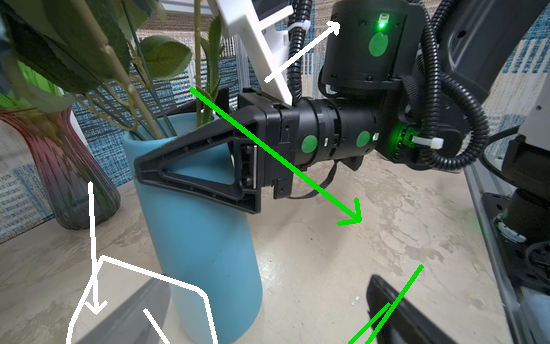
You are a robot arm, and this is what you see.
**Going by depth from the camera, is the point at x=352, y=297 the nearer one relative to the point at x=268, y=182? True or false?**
false

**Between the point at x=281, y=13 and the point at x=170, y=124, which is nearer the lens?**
That would be the point at x=281, y=13.

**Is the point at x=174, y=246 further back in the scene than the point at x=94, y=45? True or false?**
true

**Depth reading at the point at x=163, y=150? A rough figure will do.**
Maybe 120mm.

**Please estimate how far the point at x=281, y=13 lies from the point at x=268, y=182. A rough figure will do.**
Around 102mm.

